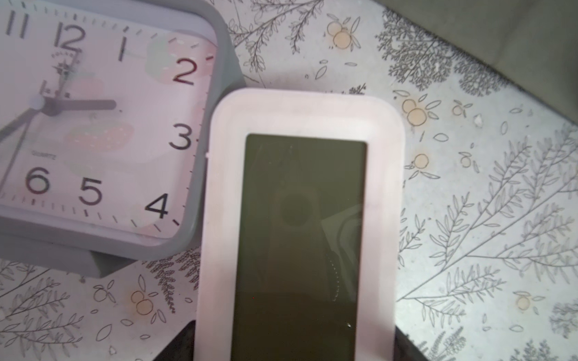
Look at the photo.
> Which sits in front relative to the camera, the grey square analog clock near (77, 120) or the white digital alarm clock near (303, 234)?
The white digital alarm clock
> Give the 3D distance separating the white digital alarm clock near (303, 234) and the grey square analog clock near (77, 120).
104mm
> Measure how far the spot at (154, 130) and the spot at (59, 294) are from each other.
101mm
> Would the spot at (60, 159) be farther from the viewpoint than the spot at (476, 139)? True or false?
False
